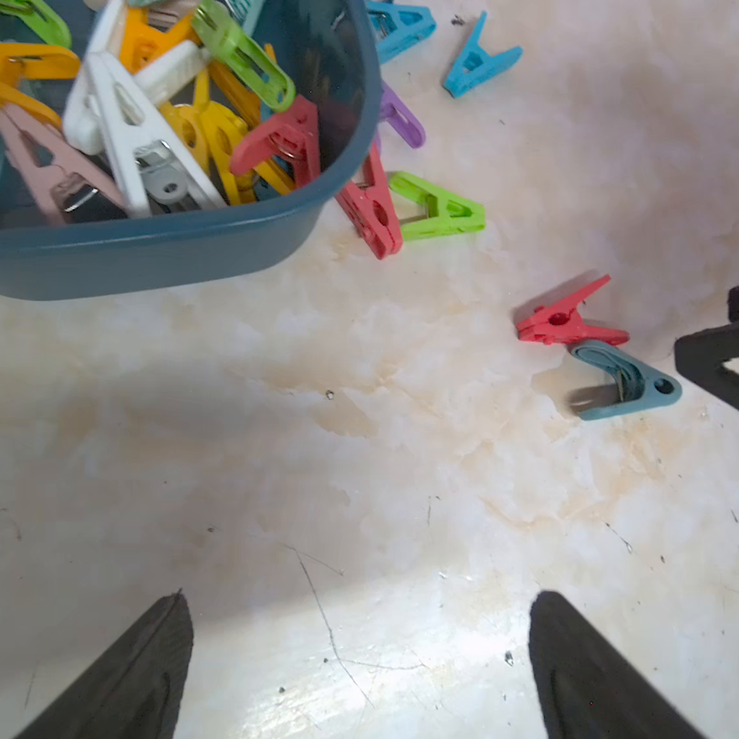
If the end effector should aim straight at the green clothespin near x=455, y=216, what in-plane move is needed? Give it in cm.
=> 5.0 cm to the right; 5.8 cm up
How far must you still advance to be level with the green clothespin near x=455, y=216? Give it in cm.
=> 15.9 cm
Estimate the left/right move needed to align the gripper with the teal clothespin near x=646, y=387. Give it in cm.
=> 13.7 cm to the right
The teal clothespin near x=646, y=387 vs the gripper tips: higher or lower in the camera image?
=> higher
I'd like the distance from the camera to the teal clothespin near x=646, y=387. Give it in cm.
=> 20.3 cm
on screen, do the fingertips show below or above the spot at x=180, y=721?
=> above
